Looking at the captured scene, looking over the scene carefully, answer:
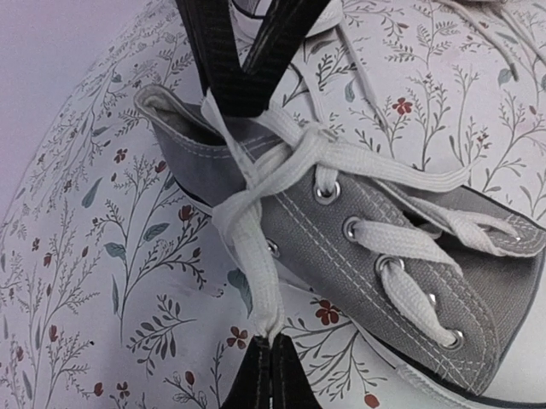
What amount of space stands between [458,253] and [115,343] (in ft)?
0.66

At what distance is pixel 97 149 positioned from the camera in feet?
0.86

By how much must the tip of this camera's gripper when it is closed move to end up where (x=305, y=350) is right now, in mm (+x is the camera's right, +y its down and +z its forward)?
(17, 21, 35)

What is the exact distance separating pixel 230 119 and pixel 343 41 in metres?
0.17

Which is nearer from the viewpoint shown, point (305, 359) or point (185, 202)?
point (305, 359)

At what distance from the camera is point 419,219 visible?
3.56 inches

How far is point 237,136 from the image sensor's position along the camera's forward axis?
0.10 meters

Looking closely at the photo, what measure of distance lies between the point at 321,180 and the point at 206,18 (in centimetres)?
6.2

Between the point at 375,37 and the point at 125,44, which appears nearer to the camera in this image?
the point at 375,37

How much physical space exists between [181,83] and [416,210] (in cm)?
24.9

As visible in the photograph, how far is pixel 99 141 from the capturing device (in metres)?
0.27

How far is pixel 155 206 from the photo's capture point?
199 millimetres

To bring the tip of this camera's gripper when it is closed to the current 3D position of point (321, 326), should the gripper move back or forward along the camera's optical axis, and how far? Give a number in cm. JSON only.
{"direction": "forward", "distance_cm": 3.8}

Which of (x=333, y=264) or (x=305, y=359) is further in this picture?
(x=305, y=359)

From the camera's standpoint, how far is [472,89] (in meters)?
0.16

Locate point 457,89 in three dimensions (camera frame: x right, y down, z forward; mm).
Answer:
(130, -77, 163)

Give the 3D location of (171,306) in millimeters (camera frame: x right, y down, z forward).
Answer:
(-60, 64, 161)

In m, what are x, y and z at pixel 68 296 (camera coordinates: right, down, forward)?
(-0.167, 0.079, 0.192)

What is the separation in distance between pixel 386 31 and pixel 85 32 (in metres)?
0.47

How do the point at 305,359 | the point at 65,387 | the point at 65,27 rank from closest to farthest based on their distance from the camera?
the point at 305,359 < the point at 65,387 < the point at 65,27

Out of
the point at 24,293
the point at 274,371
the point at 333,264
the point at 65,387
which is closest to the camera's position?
the point at 274,371

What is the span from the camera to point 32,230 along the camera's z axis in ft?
0.82

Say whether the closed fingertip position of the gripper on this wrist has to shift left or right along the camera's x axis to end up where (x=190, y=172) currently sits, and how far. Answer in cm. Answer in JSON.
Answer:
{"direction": "left", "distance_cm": 3.7}

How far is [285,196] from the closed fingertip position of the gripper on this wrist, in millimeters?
54

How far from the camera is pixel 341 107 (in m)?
0.18

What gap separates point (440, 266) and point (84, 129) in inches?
14.51

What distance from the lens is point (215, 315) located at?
0.15 m
